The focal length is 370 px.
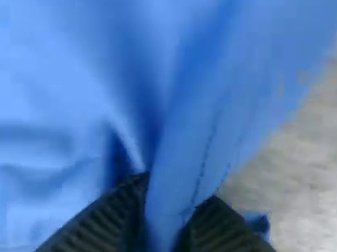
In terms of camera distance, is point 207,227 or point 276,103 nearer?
point 207,227

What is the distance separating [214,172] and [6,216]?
0.091 metres

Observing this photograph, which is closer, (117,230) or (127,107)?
(117,230)

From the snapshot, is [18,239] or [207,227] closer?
[207,227]

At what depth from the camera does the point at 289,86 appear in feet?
0.394

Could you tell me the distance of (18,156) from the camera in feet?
0.477

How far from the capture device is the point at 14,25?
0.125 meters

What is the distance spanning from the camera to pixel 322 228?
0.495 feet

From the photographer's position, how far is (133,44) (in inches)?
4.89

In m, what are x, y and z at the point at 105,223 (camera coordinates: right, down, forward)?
(-0.017, 0.026, 0.100)

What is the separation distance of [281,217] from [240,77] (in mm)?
67

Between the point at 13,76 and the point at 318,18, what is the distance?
104 millimetres

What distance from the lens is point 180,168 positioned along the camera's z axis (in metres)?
0.125

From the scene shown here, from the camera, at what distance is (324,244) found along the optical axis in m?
0.155

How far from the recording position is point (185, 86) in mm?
124

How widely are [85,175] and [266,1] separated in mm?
92

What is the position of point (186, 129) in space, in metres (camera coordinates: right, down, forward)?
(0.006, 0.001, 0.123)

